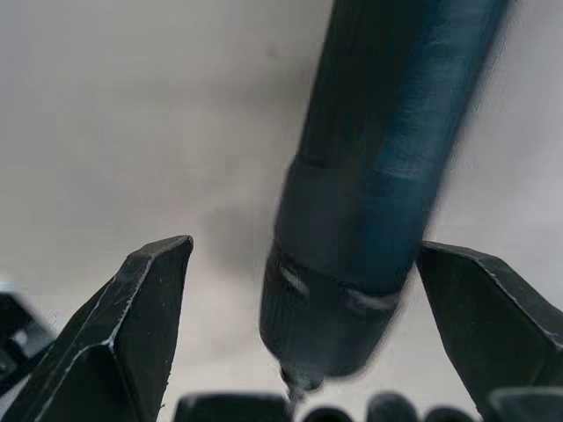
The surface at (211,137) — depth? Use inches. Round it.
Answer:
That's 4 inches.
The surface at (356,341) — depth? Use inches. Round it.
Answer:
That's 3 inches.
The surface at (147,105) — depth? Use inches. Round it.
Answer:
That's 4 inches.
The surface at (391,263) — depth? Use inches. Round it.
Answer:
That's 3 inches.
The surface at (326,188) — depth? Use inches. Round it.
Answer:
That's 3 inches.
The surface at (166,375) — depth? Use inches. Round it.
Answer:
That's 3 inches.
